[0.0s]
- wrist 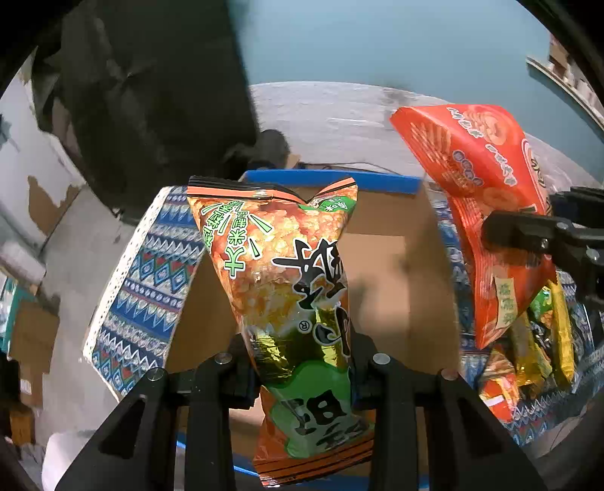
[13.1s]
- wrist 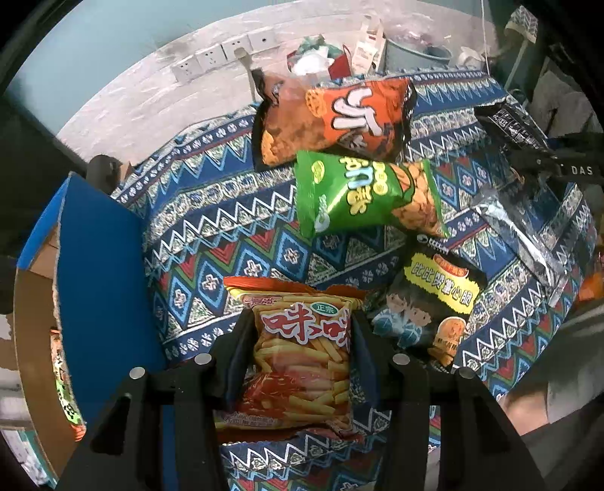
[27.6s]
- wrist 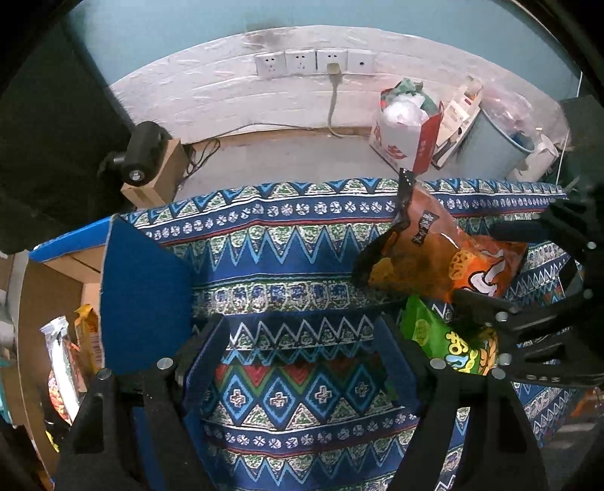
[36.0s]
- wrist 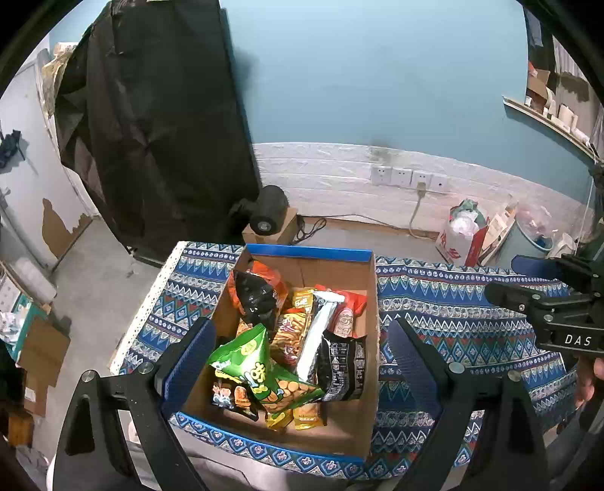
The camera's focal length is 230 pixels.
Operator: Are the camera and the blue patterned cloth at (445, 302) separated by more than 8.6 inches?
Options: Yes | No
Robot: Yes
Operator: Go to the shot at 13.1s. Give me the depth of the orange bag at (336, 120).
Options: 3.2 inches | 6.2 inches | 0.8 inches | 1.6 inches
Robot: 6.2 inches
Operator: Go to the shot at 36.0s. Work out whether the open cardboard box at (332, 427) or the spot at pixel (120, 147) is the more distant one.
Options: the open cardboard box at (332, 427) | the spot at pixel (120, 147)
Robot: the spot at pixel (120, 147)
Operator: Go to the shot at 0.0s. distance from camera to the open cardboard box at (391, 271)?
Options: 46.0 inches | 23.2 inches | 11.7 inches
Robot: 11.7 inches
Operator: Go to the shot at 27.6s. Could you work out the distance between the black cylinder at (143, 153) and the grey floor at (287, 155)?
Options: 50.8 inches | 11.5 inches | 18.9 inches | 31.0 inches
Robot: 18.9 inches
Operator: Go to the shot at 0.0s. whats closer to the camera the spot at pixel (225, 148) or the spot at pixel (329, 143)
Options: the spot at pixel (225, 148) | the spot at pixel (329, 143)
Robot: the spot at pixel (225, 148)
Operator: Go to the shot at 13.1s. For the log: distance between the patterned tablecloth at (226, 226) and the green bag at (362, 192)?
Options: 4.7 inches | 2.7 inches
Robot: 4.7 inches
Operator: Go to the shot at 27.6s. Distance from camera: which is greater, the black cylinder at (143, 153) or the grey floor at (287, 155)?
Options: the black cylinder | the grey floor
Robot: the grey floor
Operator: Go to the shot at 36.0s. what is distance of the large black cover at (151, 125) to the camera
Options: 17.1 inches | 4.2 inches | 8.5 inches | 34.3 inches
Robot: 17.1 inches
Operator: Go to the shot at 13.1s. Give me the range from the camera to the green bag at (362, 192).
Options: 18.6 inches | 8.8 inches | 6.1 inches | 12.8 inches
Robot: 6.1 inches
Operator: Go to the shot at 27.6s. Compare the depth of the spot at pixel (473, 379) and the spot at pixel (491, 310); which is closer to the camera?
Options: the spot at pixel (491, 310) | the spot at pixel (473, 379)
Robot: the spot at pixel (473, 379)
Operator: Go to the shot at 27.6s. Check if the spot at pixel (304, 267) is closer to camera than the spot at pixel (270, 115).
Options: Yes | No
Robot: Yes
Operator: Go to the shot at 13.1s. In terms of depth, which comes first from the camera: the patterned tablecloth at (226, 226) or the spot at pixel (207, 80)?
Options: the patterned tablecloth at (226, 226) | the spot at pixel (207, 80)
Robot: the patterned tablecloth at (226, 226)
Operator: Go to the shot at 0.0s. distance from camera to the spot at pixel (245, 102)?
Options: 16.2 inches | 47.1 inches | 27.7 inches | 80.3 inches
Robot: 27.7 inches
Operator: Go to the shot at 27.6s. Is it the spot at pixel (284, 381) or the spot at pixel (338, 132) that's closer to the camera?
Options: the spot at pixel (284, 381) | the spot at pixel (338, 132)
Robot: the spot at pixel (284, 381)
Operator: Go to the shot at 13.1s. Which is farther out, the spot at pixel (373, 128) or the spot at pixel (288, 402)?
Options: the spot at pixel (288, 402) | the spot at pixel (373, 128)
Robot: the spot at pixel (373, 128)
